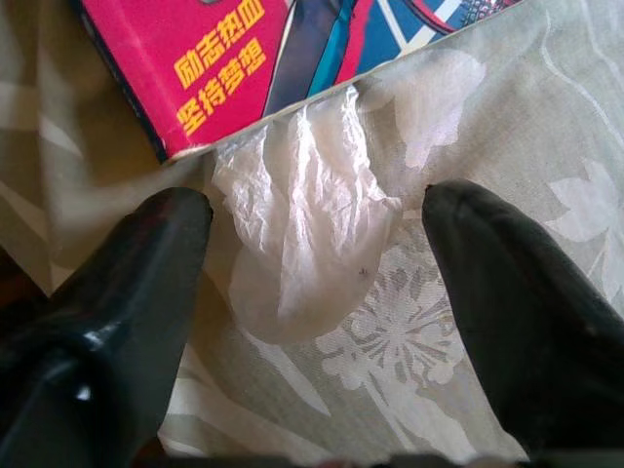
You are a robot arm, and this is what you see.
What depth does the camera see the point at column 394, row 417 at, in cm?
Maybe 12.0 cm.
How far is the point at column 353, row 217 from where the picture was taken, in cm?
Roughly 10.2 cm.
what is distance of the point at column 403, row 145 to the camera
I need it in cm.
Looks like 12.1 cm.
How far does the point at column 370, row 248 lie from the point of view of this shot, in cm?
Close to 10.5 cm.
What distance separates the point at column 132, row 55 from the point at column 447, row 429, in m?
Somewhere around 0.135 m.
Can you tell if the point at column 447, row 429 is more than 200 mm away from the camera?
nope
